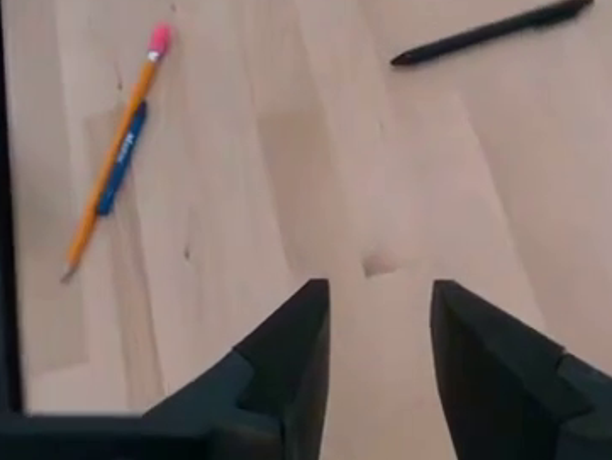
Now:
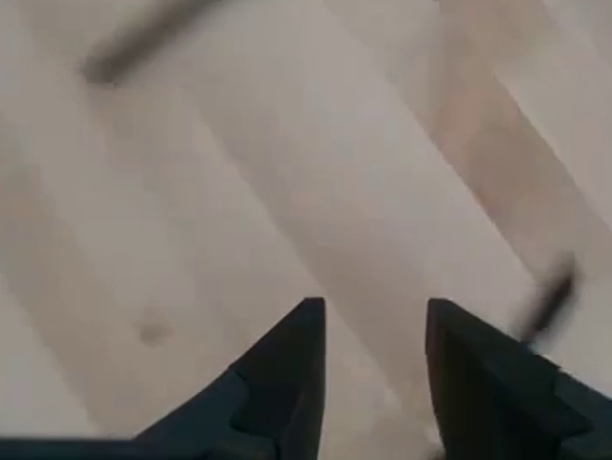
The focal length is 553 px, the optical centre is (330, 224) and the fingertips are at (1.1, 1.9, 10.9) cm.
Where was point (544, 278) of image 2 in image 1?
out of view
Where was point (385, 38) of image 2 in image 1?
out of view
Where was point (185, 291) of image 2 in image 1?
[413, 241]
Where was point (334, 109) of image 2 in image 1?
[581, 144]
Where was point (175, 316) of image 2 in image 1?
[400, 256]
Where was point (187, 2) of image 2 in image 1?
[493, 31]
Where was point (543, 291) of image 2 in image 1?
out of view
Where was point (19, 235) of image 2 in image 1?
[296, 156]
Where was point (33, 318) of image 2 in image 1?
[283, 218]
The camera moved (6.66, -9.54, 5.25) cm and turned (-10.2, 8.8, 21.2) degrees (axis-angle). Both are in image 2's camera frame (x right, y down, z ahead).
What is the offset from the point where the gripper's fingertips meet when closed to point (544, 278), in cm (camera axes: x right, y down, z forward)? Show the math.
Same point in image 1: out of view, so can't triangulate
Depth by eye ≈ 29.0 cm
Right of the camera = (x − centre x) × depth / focal length = (544 − 330) × 29.0 / 553 = 11.2 cm
Down from the camera = (y − centre y) × depth / focal length = (278 − 224) × 29.0 / 553 = 2.8 cm
Offset = (right, down, depth) − fingertips = (11.2, 2.8, 29.0) − (1.1, 1.9, 10.9) = (10.1, 0.9, 18.1) cm
Would the fingertips close on that exact spot? no
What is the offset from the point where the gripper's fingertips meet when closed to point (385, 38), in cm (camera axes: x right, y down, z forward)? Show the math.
Same point in image 1: out of view, so can't triangulate
Depth by eye ≈ 30.3 cm
Right of the camera = (x − centre x) × depth / focal length = (385 − 330) × 30.3 / 553 = 3.0 cm
Down from the camera = (y − centre y) × depth / focal length = (38 − 224) × 30.3 / 553 = -10.2 cm
Offset = (right, down, depth) − fingertips = (3.0, -10.2, 30.3) − (1.1, 1.9, 10.9) = (1.9, -12.1, 19.4) cm
Would the fingertips close on that exact spot? no
